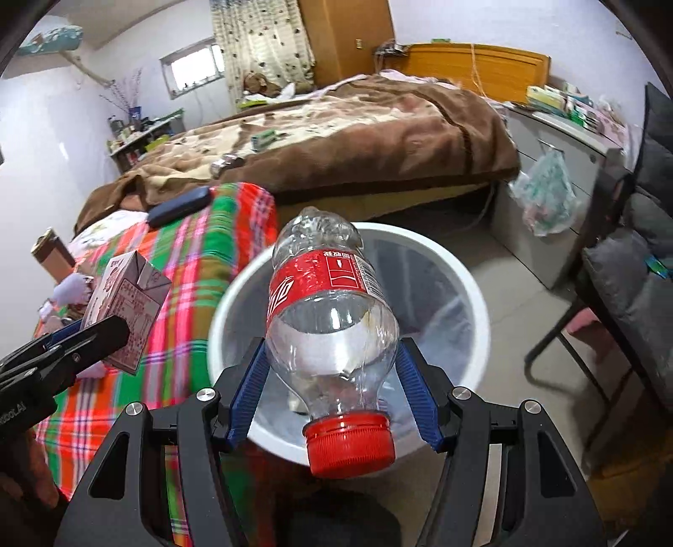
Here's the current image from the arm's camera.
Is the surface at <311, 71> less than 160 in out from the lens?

Yes.

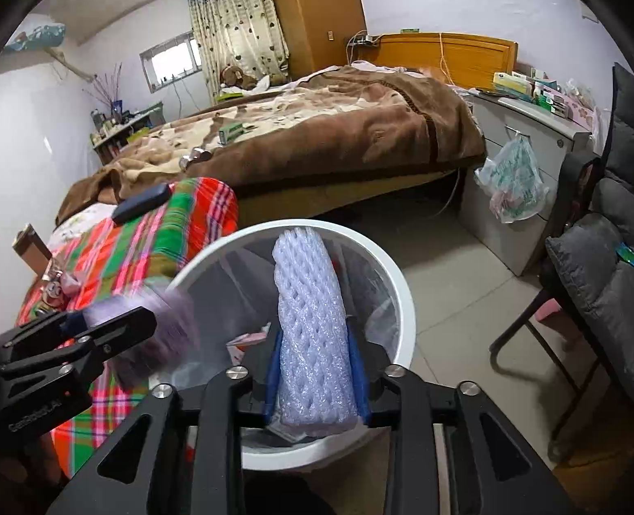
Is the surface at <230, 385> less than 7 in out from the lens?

Yes.

